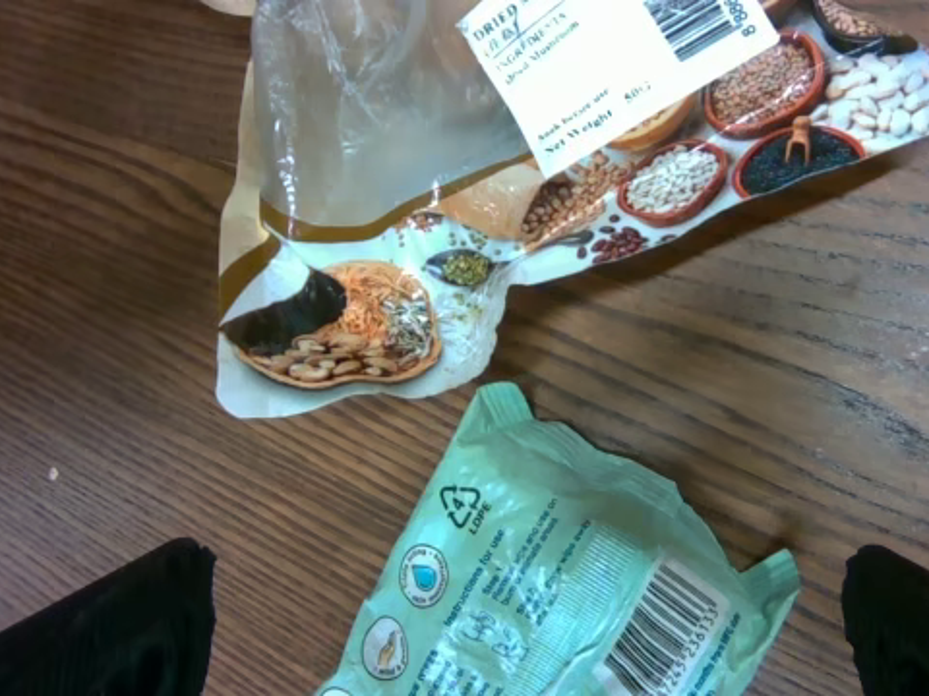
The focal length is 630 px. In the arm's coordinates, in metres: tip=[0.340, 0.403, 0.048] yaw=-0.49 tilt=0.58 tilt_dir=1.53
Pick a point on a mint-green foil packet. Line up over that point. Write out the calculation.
Mint-green foil packet: pixel (564, 590)
Where the gripper would land: (587, 533)
Offset right in the picture ~ -0.004 m
Offset up in the picture ~ -0.011 m
Picture right, in the arm's axes = (cos(yaw), sin(yaw)) = (cos(-0.49), sin(-0.49)) = (0.882, -0.471)
Picture up, in the arm's axes = (-sin(yaw), cos(yaw)) = (0.471, 0.882)
Move = offset right * picture right + offset up * picture up = -0.004 * (0.882, -0.471) + (-0.011) * (0.471, 0.882) = (-0.009, -0.008) m
Target = tip + move = (0.340, 0.403) + (-0.009, -0.008) = (0.331, 0.395) m
Distance to move = sqrt((-0.009)**2 + (-0.008)**2) = 0.012 m
Already lined up (within 0.02 m)? 0.012 < 0.02, so yes
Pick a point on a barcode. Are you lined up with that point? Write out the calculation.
Barcode: pixel (651, 660)
Where the gripper would land: (587, 533)
Offset right in the picture ~ 0.013 m
Offset up in the picture ~ -0.022 m
Picture right, in the arm's axes = (cos(yaw), sin(yaw)) = (cos(-0.49), sin(-0.49)) = (0.882, -0.471)
Picture up, in the arm's axes = (-sin(yaw), cos(yaw)) = (0.471, 0.882)
Move = offset right * picture right + offset up * picture up = 0.013 * (0.882, -0.471) + (-0.022) * (0.471, 0.882) = (0.001, -0.026) m
Target = tip + move = (0.340, 0.403) + (0.001, -0.026) = (0.341, 0.377) m
Distance to move = sqrt(0.001**2 + (-0.026)**2) = 0.026 m
Lined up (within 0.02 m)? 0.026 >= 0.02, so no
